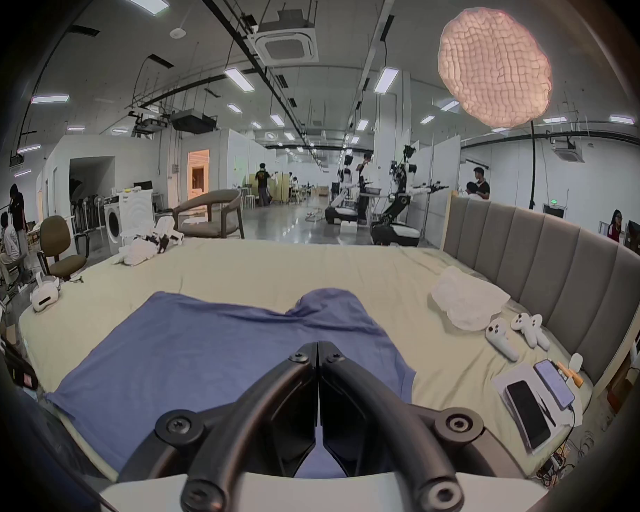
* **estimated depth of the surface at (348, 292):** 55.3 centimetres
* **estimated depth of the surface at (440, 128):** 581.9 centimetres
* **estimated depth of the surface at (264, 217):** 489.7 centimetres
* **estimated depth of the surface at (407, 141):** 325.7 centimetres
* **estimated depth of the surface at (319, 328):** 43.4 centimetres
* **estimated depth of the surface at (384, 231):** 258.2 centimetres
